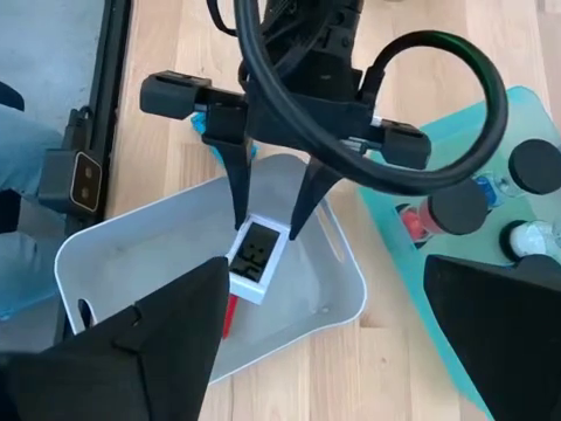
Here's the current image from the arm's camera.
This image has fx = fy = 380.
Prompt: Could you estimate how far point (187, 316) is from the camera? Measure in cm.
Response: 7.8 centimeters

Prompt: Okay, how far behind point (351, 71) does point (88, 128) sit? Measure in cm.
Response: 17.2 centimeters

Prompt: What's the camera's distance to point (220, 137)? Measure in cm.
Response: 23.8 centimeters

